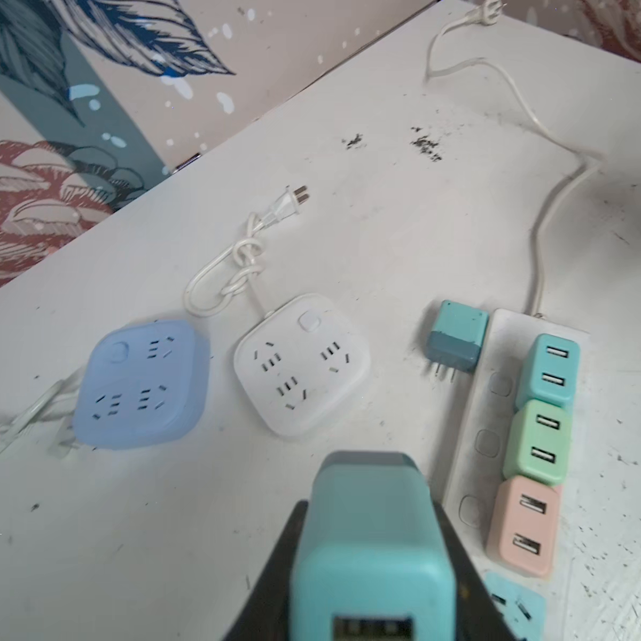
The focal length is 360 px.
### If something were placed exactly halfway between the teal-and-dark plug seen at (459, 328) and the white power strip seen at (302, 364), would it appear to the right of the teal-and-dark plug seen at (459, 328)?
No

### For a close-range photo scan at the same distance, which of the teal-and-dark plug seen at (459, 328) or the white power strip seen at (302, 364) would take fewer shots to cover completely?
The teal-and-dark plug

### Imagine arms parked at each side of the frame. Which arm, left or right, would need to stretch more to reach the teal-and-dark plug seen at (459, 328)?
Left

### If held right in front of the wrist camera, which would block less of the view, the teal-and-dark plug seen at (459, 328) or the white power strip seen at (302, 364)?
The teal-and-dark plug

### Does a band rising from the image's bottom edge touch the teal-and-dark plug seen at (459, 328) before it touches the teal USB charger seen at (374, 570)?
No

